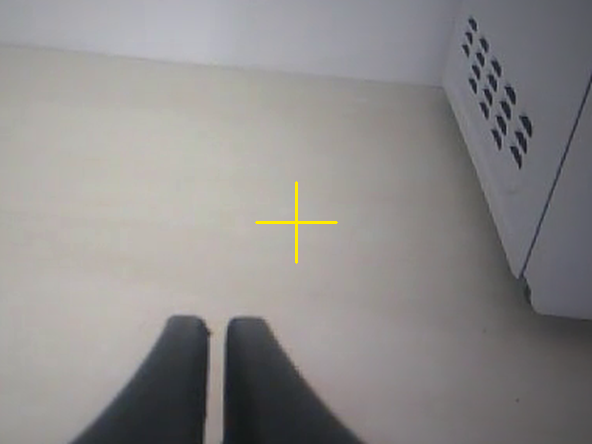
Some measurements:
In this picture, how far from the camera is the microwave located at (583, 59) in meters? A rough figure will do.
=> approx. 0.36 metres
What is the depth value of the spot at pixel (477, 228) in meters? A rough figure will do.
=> approx. 0.51 metres
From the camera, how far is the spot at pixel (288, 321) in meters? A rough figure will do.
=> approx. 0.41 metres
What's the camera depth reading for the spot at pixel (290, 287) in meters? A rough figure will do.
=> approx. 0.43 metres
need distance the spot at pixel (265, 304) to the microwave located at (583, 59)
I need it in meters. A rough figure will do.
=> approx. 0.20 metres
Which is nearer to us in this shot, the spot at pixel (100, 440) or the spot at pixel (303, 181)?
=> the spot at pixel (100, 440)
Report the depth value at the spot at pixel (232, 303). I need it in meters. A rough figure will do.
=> approx. 0.42 metres
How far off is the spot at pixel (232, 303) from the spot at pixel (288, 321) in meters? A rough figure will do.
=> approx. 0.03 metres
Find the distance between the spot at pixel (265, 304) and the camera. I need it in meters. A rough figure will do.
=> approx. 0.42 metres
